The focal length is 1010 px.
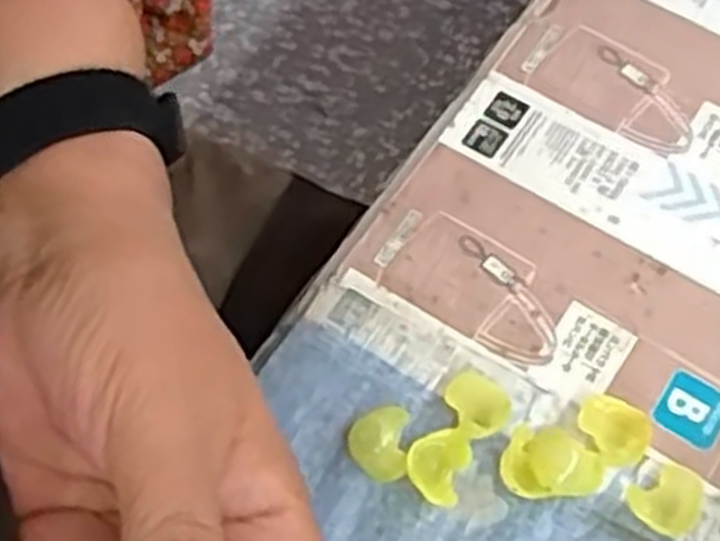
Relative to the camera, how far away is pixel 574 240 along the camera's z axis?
0.342m

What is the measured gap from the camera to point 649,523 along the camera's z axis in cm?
29.6

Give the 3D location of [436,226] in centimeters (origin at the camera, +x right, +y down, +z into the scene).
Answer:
(2.6, -1.5, 34.8)

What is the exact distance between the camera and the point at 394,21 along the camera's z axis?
1.334m

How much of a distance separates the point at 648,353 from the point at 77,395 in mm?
180

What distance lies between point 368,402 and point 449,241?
0.064m

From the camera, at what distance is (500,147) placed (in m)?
0.361

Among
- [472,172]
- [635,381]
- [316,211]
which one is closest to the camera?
[635,381]

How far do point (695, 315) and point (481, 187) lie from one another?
0.084 metres

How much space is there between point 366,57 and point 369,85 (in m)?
0.046

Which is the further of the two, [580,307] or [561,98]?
[561,98]

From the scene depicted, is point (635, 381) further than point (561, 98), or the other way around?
point (561, 98)

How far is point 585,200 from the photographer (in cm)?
35.0

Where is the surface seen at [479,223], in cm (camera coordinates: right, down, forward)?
(4.1, -1.6, 34.7)

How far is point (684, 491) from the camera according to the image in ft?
0.976

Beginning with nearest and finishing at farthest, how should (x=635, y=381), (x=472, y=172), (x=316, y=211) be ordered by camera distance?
(x=635, y=381) → (x=472, y=172) → (x=316, y=211)

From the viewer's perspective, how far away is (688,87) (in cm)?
37.1

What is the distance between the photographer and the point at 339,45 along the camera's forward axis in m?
1.320

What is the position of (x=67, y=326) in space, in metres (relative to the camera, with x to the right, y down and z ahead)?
(-0.070, 0.014, 0.242)

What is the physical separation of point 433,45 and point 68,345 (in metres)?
1.126

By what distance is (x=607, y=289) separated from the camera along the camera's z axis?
334 mm

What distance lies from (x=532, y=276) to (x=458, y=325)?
0.031 meters

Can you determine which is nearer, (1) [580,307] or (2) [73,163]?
(2) [73,163]
